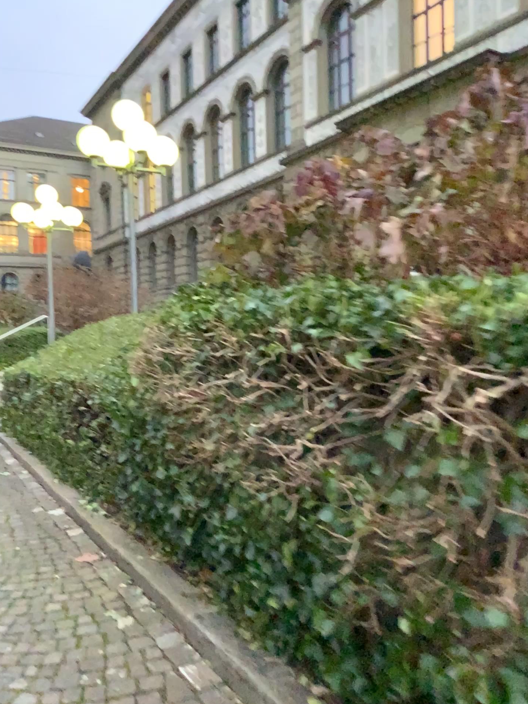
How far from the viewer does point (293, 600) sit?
226 cm

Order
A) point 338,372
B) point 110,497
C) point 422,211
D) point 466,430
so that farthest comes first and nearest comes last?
point 110,497, point 422,211, point 338,372, point 466,430

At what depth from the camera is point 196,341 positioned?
3.14 meters

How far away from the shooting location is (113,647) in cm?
262

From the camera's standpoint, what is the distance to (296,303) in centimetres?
251

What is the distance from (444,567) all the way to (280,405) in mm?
1047

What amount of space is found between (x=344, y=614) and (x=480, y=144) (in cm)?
199

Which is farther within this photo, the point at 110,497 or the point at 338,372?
the point at 110,497

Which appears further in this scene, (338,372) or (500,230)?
(500,230)

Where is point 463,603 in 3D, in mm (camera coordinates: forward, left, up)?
(1579, -533, -670)

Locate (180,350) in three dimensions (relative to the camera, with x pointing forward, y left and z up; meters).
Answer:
(3.26, 0.47, 0.01)

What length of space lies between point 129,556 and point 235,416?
1400 mm

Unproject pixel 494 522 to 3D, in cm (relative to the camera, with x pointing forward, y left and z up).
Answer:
(190, -74, -55)

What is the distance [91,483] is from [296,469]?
9.60 feet

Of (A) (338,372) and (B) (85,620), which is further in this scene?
(B) (85,620)

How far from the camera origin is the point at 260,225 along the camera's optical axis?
3189 millimetres

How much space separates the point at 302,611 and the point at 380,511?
0.50 metres

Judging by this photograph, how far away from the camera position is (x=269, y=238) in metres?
3.44

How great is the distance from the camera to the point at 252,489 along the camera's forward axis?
8.18 feet

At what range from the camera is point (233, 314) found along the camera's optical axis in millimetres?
2807

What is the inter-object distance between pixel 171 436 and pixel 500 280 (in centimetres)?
191

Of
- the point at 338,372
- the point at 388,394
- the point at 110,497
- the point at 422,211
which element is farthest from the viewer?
the point at 110,497

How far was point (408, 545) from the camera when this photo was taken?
1776 mm
